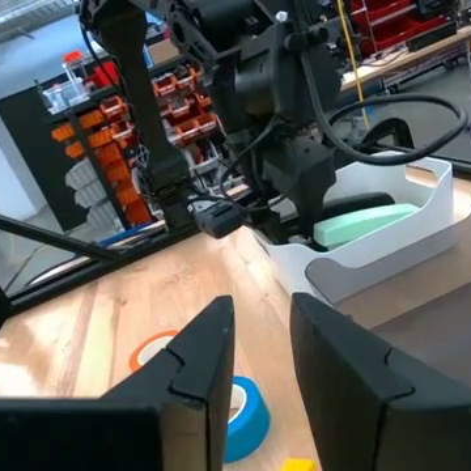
<question>Which side of the white bin @ [361, 178] are the jaws on in the picture, left or right?</question>
<answer>Left</answer>
<question>Which vertical direction in the frame gets the white bin @ [361, 178] over to the blue tape @ [250, 424]?</question>
<answer>Down</answer>
<question>Horizontally in the image, is the white bin @ [361, 178] on the left or the right of the blue tape @ [250, 424]?</question>
<answer>Right</answer>
<question>The white bin @ [361, 178] is staying where it is; to get the blue tape @ [250, 424] there, must it go farther from the camera or closer to it?</question>
<answer>Farther</answer>
